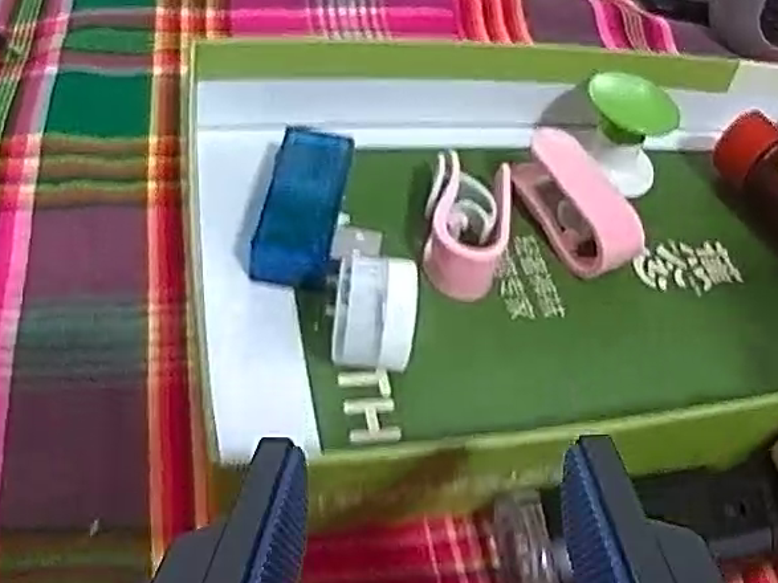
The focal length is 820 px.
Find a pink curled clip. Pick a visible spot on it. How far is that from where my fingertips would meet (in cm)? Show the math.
Where the fingertips would meet: at (425, 461), depth ≈ 13.1 cm
Pink curled clip: at (589, 224), depth ≈ 23.1 cm
Forward = object depth - fingertip depth = 23.1 - 13.1 = 10.0 cm
Right of the fingertips ≈ 4.7 cm
Down from the fingertips ≈ -4.2 cm
Straight-line distance = sqrt(forward^2 + right^2 + down^2) = sqrt(10.0^2 + 4.7^2 + (-4.2)^2) = 11.8 cm
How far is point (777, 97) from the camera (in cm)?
31.1
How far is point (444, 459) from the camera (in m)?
0.159
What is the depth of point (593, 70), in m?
0.280
